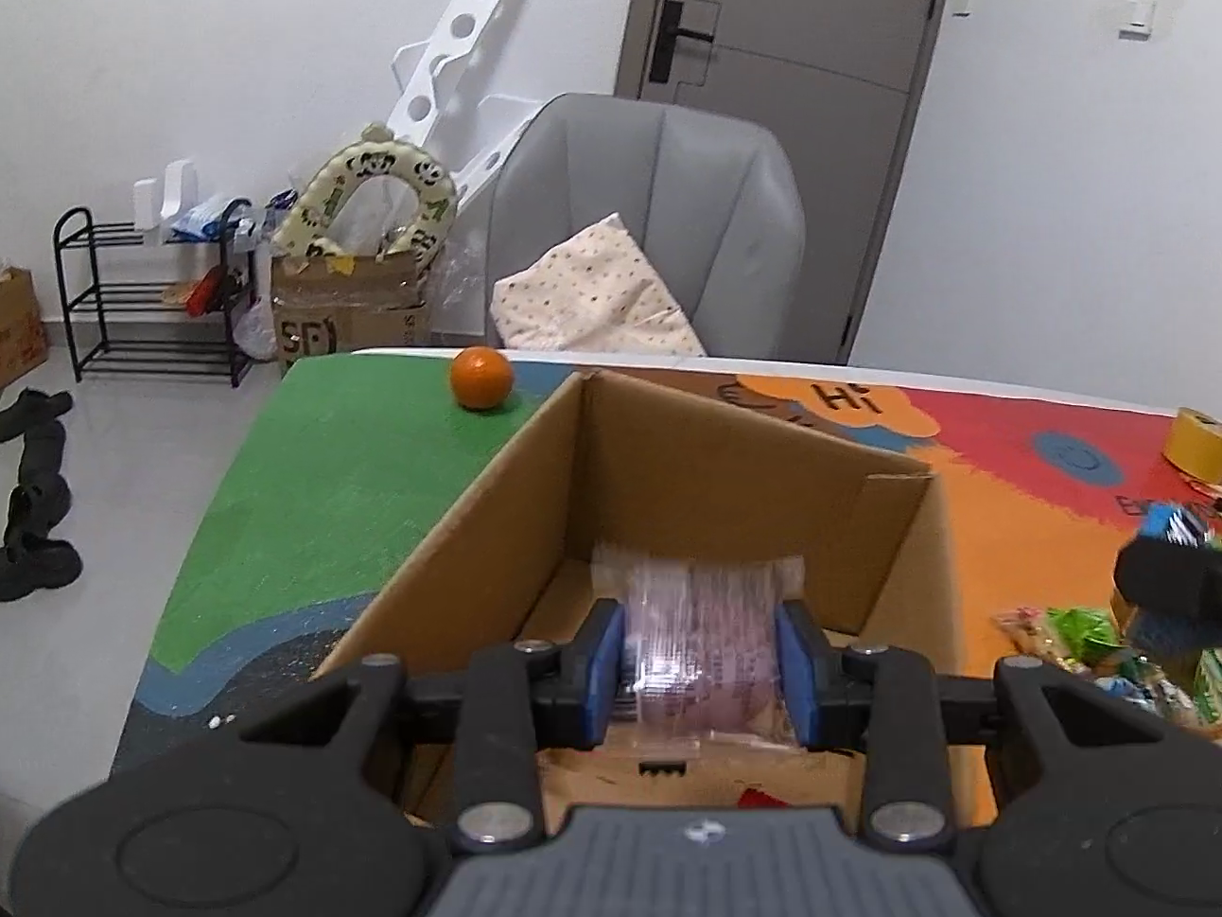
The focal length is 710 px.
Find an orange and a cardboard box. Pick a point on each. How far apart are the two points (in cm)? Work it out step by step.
Orange: pixel (480, 374), depth ≈ 43.4 cm
Cardboard box: pixel (649, 467), depth ≈ 30.0 cm
Gap in the image plane ≈ 13.1 cm
Depth gap = 43.4 − 30.0 = 13.4 cm
Total distance = √(gap in the image plane² + depth gap²) = √(13.1² + 13.4²) = 18.7 cm
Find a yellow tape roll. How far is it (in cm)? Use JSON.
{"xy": [1200, 446], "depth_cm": 57.7}
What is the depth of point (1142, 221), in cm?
109.4
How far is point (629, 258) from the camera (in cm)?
101.2
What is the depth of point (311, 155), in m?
1.565
